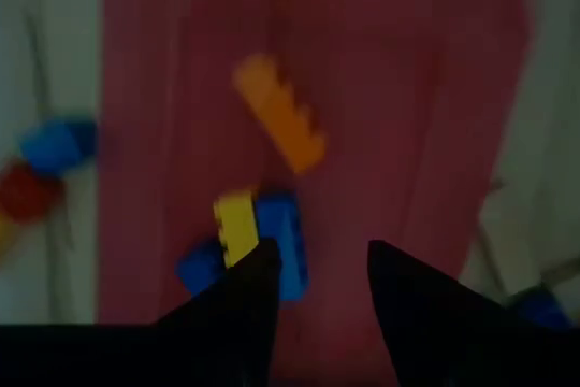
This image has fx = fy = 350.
left-right and up-down from the gripper's centerline to the orange brick at (277,113): left by 2.1 cm, up by 3.3 cm
forward reach from fingertips to the orange brick at (277,113): 9.8 cm
